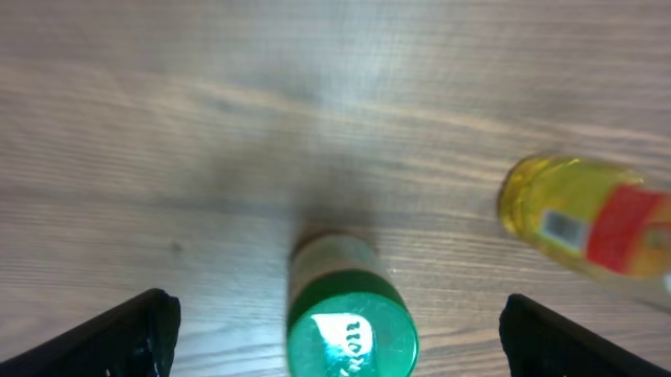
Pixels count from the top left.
If this photo were rotated a full 360 degrees, would the green-lidded jar end up to the right or left of the bottle at pixel 581,207?
Answer:
left
If the photo were read like a map with north at the top, which of the green-lidded jar or the bottle at pixel 581,207 would be further south?
Answer:
the green-lidded jar
If one sentence says the bottle at pixel 581,207 is not left of centre and another says the bottle at pixel 581,207 is not right of centre, which sentence is correct, the second or the first?
Answer:
the first
